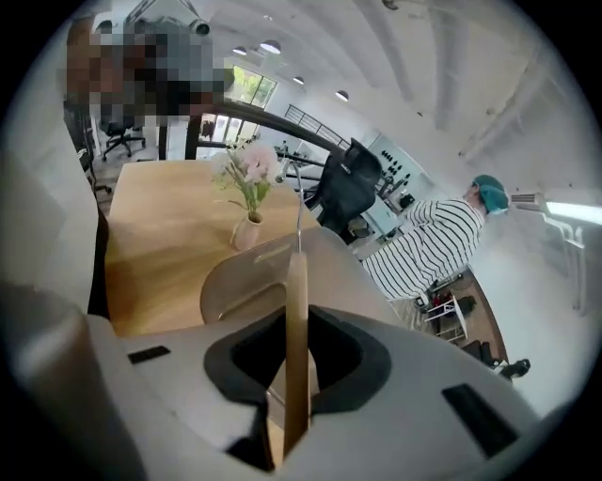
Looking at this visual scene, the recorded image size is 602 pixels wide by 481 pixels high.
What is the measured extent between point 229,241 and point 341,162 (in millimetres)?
822

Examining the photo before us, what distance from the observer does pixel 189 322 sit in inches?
9.34

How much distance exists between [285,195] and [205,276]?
20.89 inches

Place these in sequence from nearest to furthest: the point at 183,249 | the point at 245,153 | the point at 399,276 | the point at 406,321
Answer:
1. the point at 245,153
2. the point at 183,249
3. the point at 399,276
4. the point at 406,321

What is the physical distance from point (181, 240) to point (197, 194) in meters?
0.199

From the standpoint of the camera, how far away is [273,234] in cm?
52.1

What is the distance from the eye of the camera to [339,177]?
0.893 m

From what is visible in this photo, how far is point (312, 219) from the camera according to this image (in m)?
0.707

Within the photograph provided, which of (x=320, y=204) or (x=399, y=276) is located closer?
(x=399, y=276)

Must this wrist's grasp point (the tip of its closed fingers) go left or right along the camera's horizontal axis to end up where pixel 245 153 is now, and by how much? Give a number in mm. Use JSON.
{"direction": "left", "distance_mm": 92}

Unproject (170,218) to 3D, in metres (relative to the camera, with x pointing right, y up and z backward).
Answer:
(-0.393, 0.061, -0.341)

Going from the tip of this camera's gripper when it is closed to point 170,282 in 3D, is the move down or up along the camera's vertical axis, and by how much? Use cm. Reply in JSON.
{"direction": "down", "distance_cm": 5.2}

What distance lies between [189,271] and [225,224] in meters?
0.192

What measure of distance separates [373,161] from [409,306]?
283.8 centimetres

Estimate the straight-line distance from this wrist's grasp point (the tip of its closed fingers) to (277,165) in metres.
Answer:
0.234

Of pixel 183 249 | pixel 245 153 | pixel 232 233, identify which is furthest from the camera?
pixel 232 233

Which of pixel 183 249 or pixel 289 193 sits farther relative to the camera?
pixel 289 193

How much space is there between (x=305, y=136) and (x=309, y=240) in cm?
96.9

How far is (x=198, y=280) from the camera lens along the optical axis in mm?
301

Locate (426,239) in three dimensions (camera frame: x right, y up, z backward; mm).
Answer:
(637, -4, -578)

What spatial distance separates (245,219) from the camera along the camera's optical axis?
0.337 m

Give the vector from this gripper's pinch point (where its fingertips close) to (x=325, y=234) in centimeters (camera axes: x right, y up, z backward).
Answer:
(5.5, 6.0, -15.9)

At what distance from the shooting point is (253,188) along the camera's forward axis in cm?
28.2

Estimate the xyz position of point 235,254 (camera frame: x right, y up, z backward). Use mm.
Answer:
(-191, -47, -396)

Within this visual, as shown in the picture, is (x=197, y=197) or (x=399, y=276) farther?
(x=399, y=276)

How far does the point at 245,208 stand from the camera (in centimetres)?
51.6

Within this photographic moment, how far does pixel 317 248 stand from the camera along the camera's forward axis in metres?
0.268
